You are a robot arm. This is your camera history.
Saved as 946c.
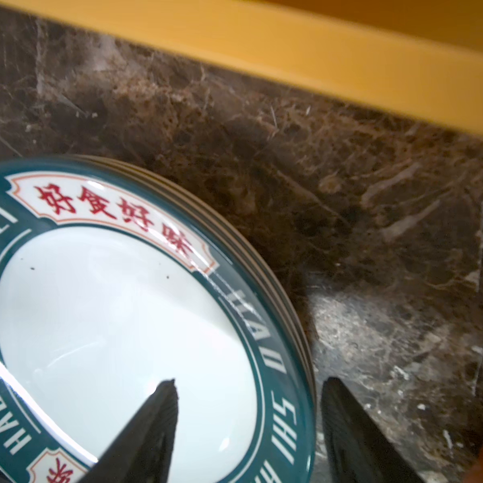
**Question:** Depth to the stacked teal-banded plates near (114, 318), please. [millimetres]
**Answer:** 134

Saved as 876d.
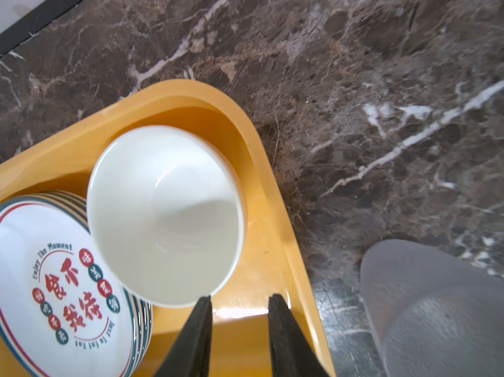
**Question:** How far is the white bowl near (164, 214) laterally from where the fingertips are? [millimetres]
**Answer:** left by 63

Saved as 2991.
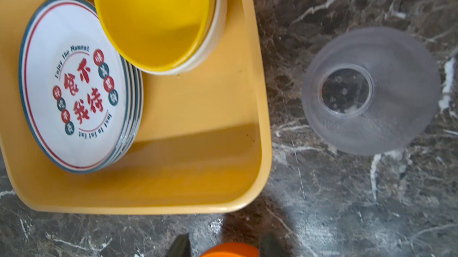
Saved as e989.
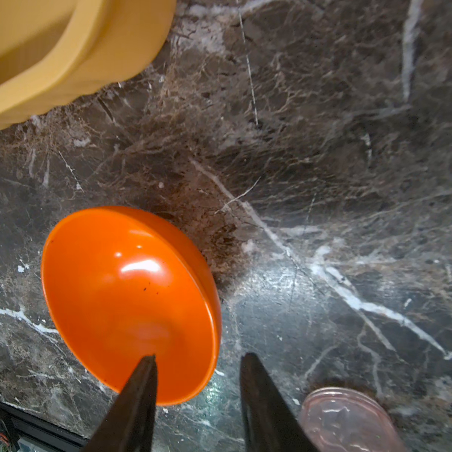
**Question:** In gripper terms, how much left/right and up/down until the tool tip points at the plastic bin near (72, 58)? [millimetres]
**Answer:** left by 40; up by 95

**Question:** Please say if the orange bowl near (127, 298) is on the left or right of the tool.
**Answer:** left

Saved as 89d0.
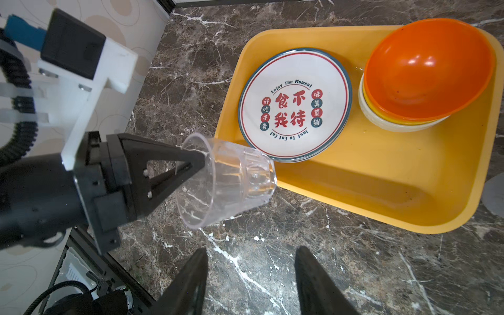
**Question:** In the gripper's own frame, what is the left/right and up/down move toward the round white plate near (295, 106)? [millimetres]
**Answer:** right by 82; up by 17

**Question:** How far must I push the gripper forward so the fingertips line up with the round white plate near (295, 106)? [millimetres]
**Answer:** 265

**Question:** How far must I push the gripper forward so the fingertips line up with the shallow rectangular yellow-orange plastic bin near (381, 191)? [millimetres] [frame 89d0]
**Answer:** 158

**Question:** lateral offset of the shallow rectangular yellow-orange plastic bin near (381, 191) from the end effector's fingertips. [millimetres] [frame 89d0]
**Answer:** right by 205

